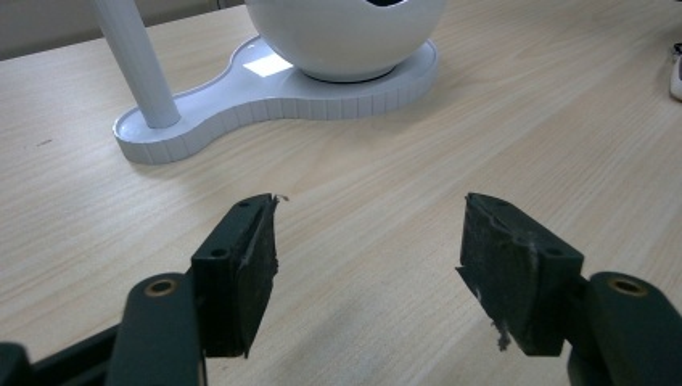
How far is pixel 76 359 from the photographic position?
0.058 meters

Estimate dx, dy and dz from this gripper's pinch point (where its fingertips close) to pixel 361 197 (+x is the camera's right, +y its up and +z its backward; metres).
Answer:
(0.001, 0.006, -0.069)

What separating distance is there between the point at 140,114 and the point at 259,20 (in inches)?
3.93

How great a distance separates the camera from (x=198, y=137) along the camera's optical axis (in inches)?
8.58

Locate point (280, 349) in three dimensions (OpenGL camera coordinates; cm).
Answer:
(-2.2, -5.6, -12.4)

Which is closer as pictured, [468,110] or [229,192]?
[229,192]

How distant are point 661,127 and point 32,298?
355 mm

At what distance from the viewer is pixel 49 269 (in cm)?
15.4

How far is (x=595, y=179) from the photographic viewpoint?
0.188m

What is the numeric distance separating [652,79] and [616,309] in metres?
0.319

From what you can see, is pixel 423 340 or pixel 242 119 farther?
pixel 242 119

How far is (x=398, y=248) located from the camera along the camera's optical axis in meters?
0.156

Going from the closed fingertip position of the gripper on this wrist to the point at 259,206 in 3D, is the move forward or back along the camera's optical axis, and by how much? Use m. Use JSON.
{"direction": "back", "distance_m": 0.022}

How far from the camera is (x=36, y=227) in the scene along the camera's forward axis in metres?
0.174

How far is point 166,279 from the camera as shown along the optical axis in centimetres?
6.9

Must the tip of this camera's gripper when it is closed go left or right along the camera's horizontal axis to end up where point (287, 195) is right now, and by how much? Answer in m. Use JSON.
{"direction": "left", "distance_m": 0.038}

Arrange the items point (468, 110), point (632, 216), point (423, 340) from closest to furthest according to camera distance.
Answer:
point (423, 340) < point (632, 216) < point (468, 110)

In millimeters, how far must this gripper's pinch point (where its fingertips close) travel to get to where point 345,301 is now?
43

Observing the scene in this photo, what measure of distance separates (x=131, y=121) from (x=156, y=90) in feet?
0.117

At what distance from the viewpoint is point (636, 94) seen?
260 mm

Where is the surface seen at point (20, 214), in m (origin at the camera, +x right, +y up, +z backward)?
(-0.168, -0.011, -0.182)

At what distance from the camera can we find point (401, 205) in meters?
0.178

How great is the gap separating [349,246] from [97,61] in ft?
1.117

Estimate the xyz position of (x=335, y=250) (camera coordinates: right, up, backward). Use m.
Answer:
(-0.003, -0.025, -0.157)

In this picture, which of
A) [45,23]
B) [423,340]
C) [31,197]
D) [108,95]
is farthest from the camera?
[45,23]

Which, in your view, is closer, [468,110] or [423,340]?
[423,340]

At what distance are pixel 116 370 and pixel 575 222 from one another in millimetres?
184
